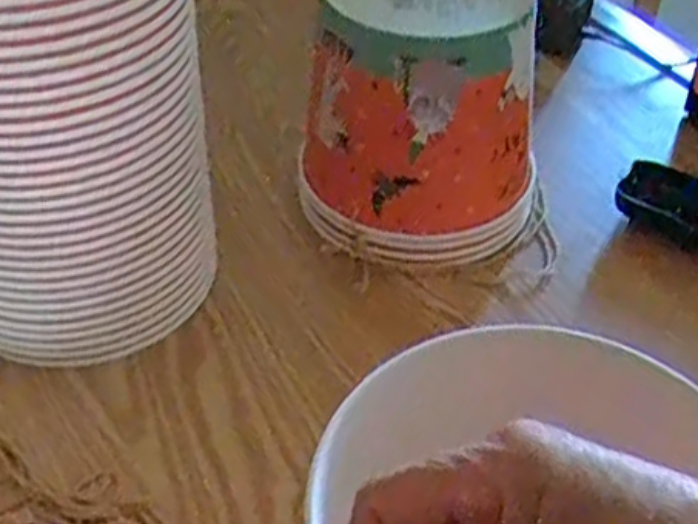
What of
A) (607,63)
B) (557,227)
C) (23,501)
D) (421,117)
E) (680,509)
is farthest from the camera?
(607,63)

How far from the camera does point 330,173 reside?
58.0 cm

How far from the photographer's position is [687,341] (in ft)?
1.787

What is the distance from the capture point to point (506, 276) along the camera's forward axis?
0.574 meters

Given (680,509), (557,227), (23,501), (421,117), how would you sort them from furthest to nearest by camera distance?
(557,227)
(421,117)
(23,501)
(680,509)

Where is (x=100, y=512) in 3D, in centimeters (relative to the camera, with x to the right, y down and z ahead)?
(-12.0, 12.2, 45.3)

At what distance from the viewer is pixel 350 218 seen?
580 millimetres

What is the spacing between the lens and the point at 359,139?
21.93 inches

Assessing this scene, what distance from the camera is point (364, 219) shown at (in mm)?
578

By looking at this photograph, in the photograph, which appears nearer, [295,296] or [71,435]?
[71,435]

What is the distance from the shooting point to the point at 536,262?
0.589 m

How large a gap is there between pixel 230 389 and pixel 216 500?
7.4cm

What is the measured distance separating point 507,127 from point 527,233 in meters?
0.079

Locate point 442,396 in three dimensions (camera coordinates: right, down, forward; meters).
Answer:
(0.038, 0.054, 0.367)

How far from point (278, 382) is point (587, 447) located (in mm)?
291

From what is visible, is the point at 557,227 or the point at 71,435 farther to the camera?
the point at 557,227

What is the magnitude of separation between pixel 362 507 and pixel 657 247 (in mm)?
384

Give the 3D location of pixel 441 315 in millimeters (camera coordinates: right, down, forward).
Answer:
(57, 33, 564)

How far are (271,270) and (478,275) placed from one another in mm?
132

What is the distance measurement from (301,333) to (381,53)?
0.172 meters

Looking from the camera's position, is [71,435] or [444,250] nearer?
[71,435]

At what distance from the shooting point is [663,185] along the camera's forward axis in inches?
23.58

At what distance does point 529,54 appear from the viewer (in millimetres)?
561
